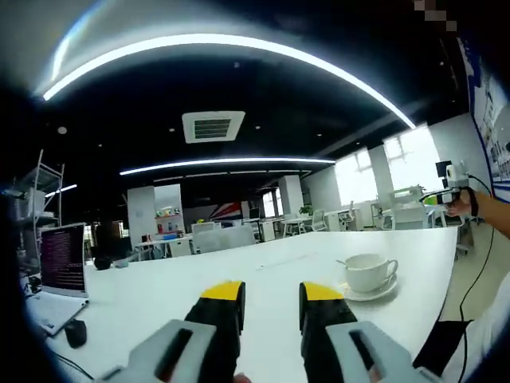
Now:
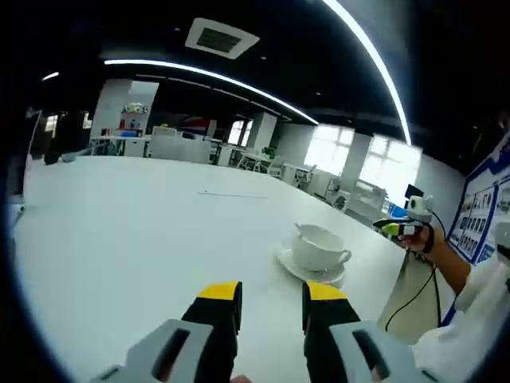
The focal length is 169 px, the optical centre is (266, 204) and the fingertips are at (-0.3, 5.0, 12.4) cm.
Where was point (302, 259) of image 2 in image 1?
[358, 285]
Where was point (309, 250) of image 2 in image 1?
[359, 275]
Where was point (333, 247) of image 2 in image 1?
[375, 263]
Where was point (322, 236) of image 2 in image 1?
[361, 259]
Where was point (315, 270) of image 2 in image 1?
[372, 288]
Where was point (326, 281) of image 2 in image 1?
[381, 293]
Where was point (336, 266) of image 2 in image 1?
[389, 278]
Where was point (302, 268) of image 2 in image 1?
[360, 292]
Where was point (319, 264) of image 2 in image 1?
[373, 282]
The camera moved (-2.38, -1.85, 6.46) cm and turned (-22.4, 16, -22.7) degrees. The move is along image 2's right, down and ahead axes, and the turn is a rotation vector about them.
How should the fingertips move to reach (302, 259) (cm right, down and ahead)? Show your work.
In image 1: (358, 285)
Lens distortion: too large to triangulate
Estimated depth ~ 28.2 cm
Right of the camera ~ 6.5 cm
Down from the camera ~ 9.7 cm
From the fingertips = (right, down, depth) - fingertips = (6.5, 9.7, 28.2) - (-0.3, 5.0, 12.4) = (6.8, 4.7, 15.8) cm
Between the fingers? no
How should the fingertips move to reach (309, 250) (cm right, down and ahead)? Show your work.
In image 1: (359, 275)
Lens distortion: too large to triangulate
Estimated depth ~ 26.8 cm
Right of the camera ~ 7.3 cm
Down from the camera ~ 7.5 cm
From the fingertips = (right, down, depth) - fingertips = (7.3, 7.5, 26.8) - (-0.3, 5.0, 12.4) = (7.6, 2.5, 14.4) cm
Between the fingers? no
